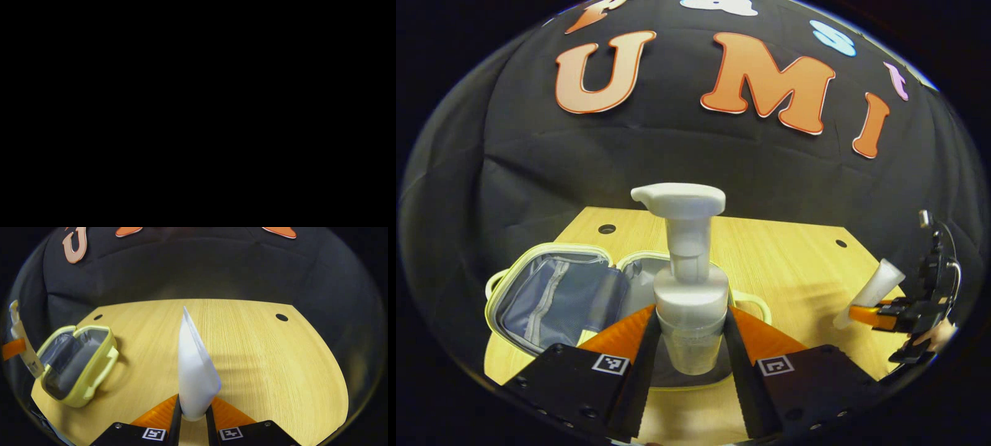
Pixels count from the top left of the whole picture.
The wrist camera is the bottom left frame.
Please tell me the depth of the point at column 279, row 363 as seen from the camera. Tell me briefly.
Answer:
About 27.5 cm.
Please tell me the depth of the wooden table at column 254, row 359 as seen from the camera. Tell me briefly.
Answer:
About 29.5 cm.
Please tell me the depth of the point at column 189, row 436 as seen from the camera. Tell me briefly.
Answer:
About 16.8 cm.
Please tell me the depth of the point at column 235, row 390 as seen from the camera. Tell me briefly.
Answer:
About 23.9 cm.
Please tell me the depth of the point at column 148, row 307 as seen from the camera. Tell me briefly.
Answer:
About 55.7 cm.
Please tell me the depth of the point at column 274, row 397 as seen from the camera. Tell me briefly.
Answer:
About 20.9 cm.
